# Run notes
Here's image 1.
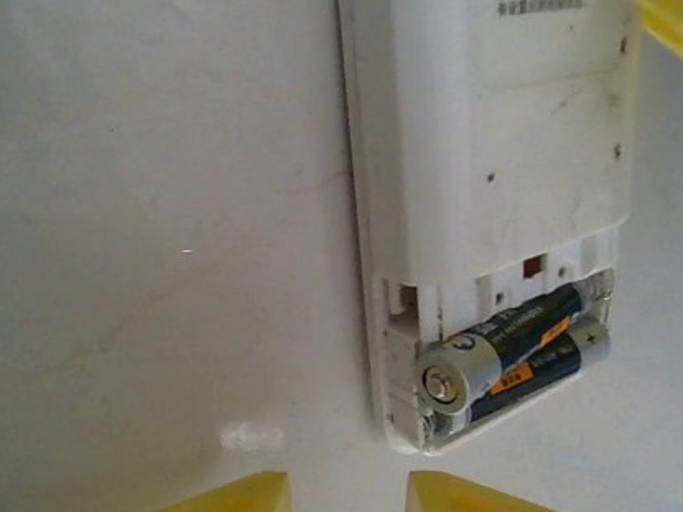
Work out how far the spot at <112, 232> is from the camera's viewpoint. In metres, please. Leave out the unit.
0.081

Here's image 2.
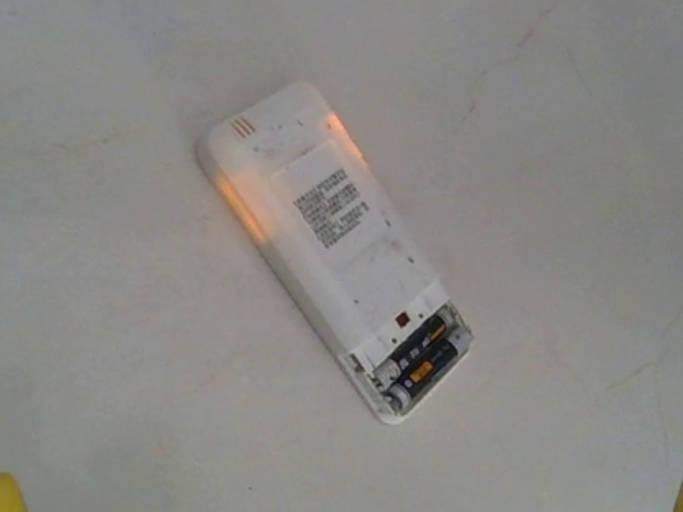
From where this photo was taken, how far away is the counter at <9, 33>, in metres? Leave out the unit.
0.212

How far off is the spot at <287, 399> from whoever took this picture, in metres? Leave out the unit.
0.232

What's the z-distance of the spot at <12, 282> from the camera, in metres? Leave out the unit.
0.198

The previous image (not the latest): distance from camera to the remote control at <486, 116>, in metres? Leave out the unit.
0.089

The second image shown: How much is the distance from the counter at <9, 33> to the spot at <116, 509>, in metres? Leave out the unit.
0.158

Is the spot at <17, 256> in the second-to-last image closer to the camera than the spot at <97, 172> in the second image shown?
Yes

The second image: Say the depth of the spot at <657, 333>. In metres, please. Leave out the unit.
0.334

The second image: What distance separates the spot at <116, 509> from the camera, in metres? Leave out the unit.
0.198

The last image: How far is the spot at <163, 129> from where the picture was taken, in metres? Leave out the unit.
0.231

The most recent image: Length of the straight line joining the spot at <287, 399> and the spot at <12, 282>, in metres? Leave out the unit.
0.099

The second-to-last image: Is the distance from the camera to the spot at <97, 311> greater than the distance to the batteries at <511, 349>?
No

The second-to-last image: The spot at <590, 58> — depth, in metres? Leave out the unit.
0.098

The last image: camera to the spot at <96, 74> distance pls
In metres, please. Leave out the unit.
0.223

